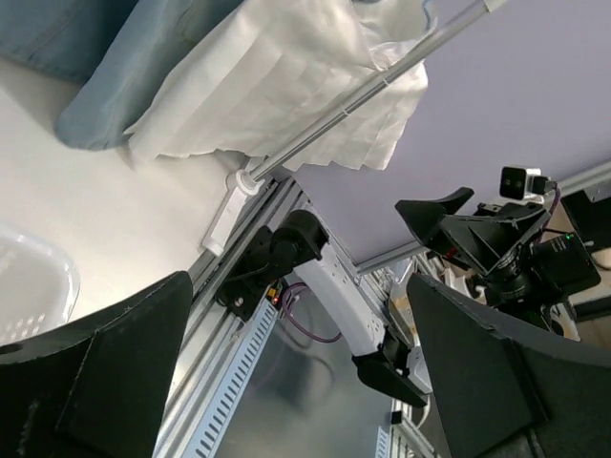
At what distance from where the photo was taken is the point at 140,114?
1.702 ft

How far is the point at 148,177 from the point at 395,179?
20.33 inches

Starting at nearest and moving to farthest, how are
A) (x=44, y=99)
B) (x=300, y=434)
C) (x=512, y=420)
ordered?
1. (x=512, y=420)
2. (x=44, y=99)
3. (x=300, y=434)

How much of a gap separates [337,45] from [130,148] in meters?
0.31

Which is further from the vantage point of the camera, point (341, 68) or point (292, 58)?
point (341, 68)

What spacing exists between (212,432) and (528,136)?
73.9cm

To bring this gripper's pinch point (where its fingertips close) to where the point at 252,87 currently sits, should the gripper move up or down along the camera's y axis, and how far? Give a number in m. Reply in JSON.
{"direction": "up", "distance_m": 0.211}

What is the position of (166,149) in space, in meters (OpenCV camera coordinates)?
(-0.211, -0.125, 0.557)

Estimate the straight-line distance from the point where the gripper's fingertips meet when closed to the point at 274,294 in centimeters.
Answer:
52.9

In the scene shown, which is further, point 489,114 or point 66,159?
point 489,114

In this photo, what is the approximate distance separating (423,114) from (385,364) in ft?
1.59

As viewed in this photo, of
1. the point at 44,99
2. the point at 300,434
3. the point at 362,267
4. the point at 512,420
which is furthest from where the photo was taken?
the point at 362,267

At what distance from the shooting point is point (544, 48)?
628 millimetres

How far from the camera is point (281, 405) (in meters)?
0.57

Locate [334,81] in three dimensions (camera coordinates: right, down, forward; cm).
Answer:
(3.9, -21.4, 52.5)

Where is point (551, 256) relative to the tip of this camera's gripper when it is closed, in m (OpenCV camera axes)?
(0.276, 0.007, 0.264)

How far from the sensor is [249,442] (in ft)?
1.65

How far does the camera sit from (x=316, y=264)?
564 millimetres

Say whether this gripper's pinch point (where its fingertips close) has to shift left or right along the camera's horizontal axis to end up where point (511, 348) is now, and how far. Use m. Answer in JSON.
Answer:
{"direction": "right", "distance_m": 0.045}

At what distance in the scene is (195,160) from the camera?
64.4 cm

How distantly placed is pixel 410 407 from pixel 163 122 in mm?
829

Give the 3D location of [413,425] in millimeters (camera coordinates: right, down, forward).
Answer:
(237, 427, 819)

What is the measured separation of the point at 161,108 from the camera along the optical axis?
1.556ft

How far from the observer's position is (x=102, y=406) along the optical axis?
0.271 ft

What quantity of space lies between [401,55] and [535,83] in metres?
0.32

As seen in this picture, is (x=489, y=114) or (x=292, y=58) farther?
(x=489, y=114)

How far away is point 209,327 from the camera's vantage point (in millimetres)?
525
